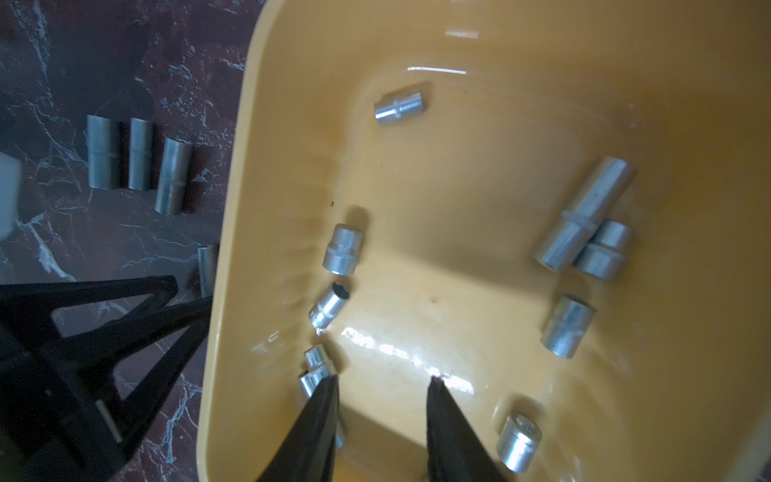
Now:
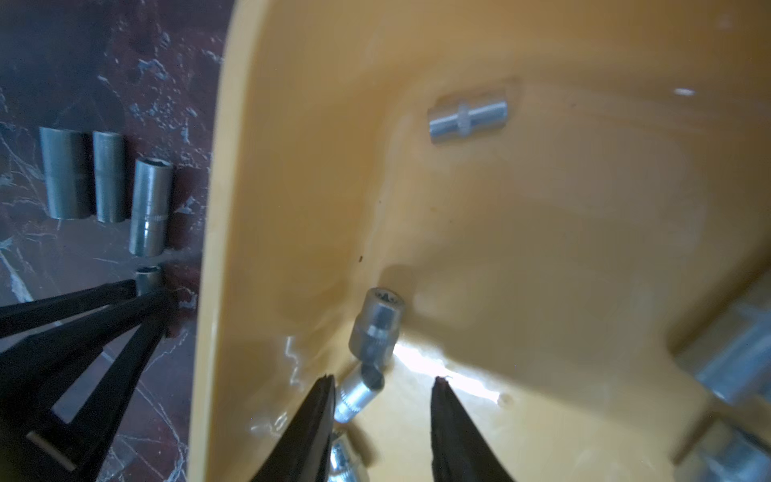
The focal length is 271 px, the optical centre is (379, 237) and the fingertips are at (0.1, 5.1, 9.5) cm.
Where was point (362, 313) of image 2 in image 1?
[332, 241]
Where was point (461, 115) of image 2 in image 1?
[394, 106]
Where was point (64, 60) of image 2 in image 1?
[107, 66]
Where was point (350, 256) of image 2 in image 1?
[324, 202]
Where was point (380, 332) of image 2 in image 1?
[346, 250]
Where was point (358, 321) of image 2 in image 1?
[329, 246]
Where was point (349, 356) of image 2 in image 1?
[324, 278]
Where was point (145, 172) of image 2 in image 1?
[172, 147]
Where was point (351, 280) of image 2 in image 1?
[324, 220]
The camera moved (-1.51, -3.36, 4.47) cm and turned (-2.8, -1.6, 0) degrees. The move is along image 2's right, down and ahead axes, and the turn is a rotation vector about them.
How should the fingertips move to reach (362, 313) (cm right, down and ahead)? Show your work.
In image 1: (332, 241)
Lens distortion: small
With the camera's turn undone = (332, 241) rotated by (2.8, 1.6, 0) degrees = (340, 228)
Shift in y = 228 - 313 = -85 px
Pixels from centre = 228 - 237 = -9 px
Depth = (focal length * move down - pixels from centre * move ahead) / shift = (271 * (-3.36) - (-9) * 4.47) / (-85) = (-910.56 - (-40.23)) / (-85) = -870.33 / (-85) = 10.2 cm
Right of the camera ≈ -0.7 cm
Down from the camera ≈ 2.7 cm
From the fingertips = (right, down, depth) - fingertips = (-0.7, 2.7, 10.2) - (0.1, 5.1, 9.5) = (-0.8, -2.4, 0.7) cm
Between the fingers? no
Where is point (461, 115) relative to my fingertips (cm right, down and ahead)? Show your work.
In image 1: (394, 106)
Lens distortion: small
With the camera's turn undone = (394, 106) rotated by (2.8, 1.6, 0) degrees = (402, 89)
Shift in x = 402 - 461 = -59 px
Pixels from centre = 402 - 379 = 23 px
Depth = (focal length * move right - pixels from centre * move ahead) / shift = (271 * (-1.51) - 23 * 4.47) / (-59) = (-409.21 - 102.81) / (-59) = -512.02 / (-59) = 8.7 cm
Right of the camera ≈ 2.6 cm
Down from the camera ≈ -3.6 cm
From the fingertips = (right, down, depth) - fingertips = (2.6, -3.6, 8.7) - (0.1, 5.1, 9.5) = (2.5, -8.7, -0.8) cm
Between the fingers? no
